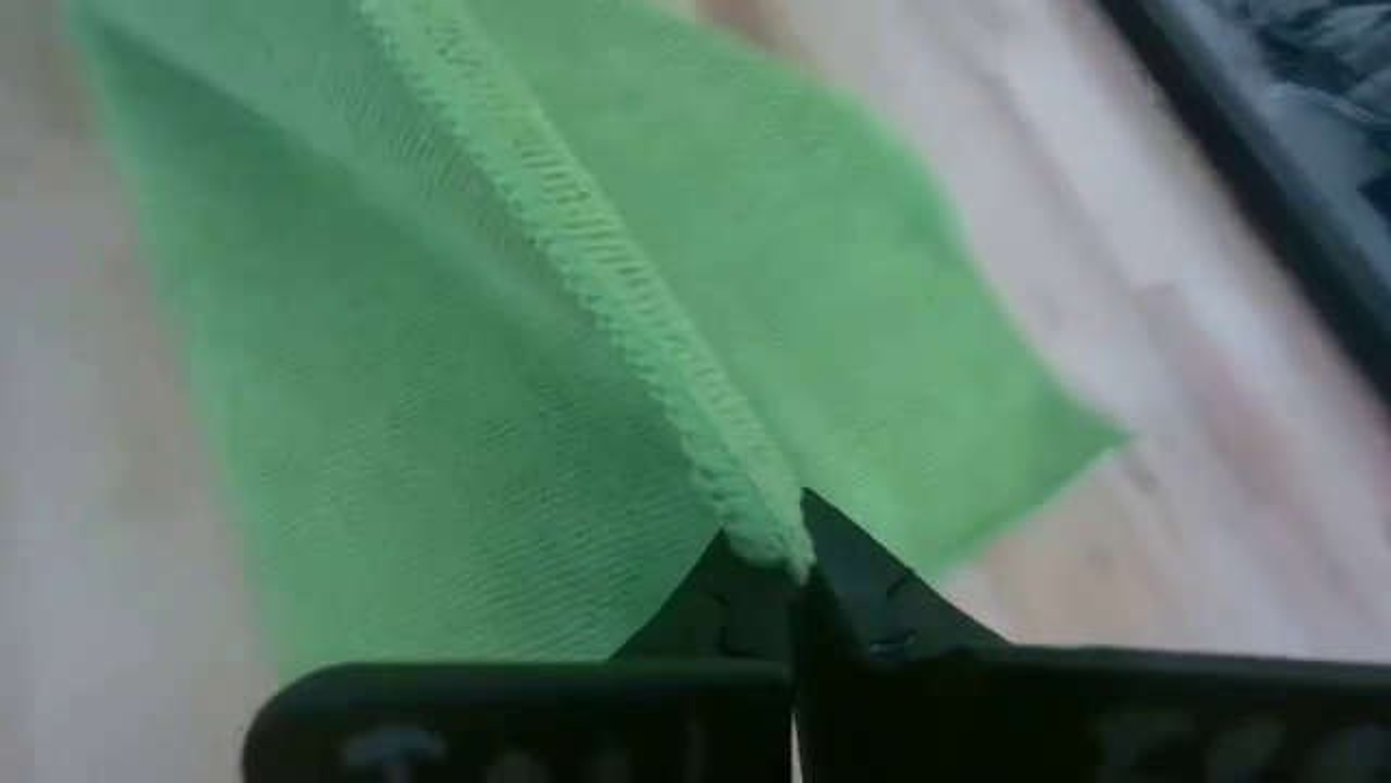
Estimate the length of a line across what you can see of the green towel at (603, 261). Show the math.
Real size ≈ 24.2 cm
Opposite edges: (188, 367), (928, 179)
Apparent size = sqrt((928 - 188)^2 + (367 - 179)^2) = 764 px
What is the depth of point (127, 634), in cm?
14.4
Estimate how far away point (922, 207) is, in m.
0.261
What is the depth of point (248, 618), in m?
0.151
